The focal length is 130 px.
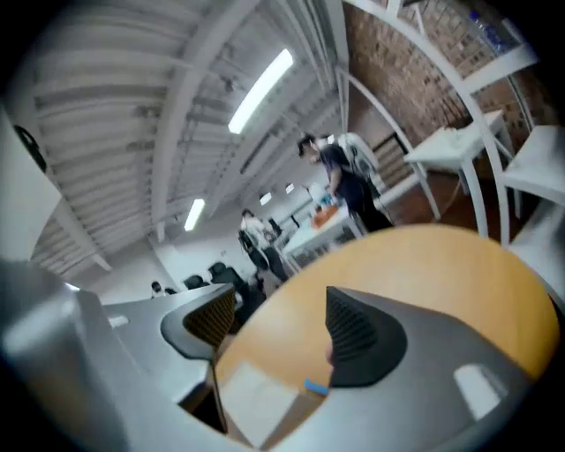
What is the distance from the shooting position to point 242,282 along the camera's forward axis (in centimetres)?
162.4
